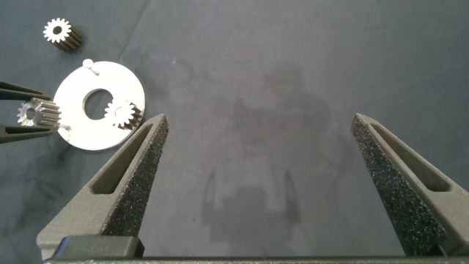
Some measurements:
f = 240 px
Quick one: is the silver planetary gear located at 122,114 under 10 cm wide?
yep
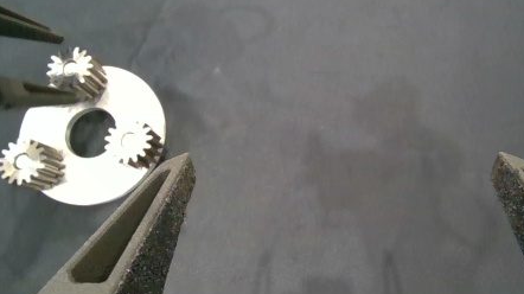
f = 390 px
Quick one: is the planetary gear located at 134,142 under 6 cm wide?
yep
